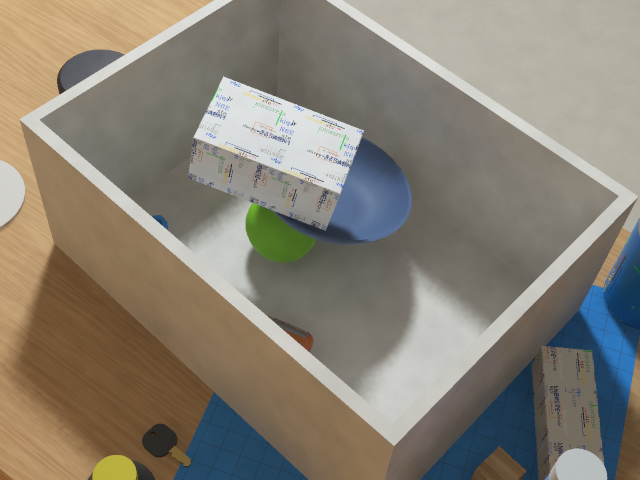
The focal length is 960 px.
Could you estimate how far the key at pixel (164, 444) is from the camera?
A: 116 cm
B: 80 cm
B
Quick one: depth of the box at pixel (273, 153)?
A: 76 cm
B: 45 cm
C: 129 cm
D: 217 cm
A
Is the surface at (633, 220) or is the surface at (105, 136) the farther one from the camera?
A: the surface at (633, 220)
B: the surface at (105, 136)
A
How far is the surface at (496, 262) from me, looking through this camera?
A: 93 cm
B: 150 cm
A
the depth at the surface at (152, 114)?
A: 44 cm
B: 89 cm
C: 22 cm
B
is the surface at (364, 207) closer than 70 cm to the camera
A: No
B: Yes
A
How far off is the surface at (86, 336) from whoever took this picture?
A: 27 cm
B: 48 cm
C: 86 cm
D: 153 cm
C
